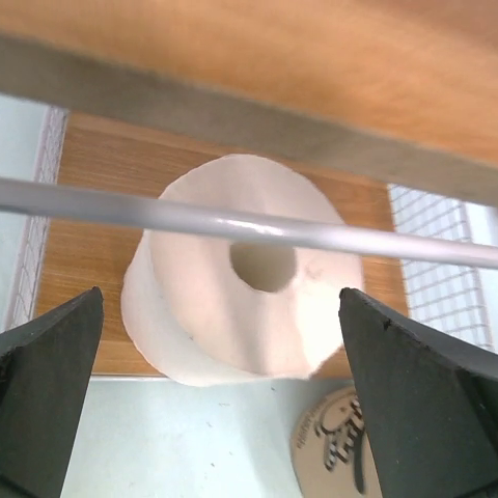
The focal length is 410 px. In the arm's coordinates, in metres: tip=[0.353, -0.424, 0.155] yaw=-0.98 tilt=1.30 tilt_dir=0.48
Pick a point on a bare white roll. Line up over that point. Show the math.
Bare white roll: at (217, 310)
Going straight down, the gripper lands at: (198, 316)
Offset right in the image ≈ 0.008 m
Offset up in the image ≈ 0.003 m
Image right, in the arm's axes = (cos(yaw), sin(yaw)) = (cos(-0.98), sin(-0.98)) = (0.557, -0.830)
Image up, in the arm's axes = (-sin(yaw), cos(yaw)) = (0.830, 0.557)
Move = offset right × image right + offset up × image up = 0.008 × (0.557, -0.830) + 0.003 × (0.830, 0.557) = (0.007, -0.005) m
New position = tip + move = (0.353, -0.424) + (0.007, -0.005) = (0.360, -0.429) m
Length of the move = √(0.007² + (-0.005)²) = 0.009 m
Lined up before moving (within 0.02 m)? 0.009 < 0.02, so yes
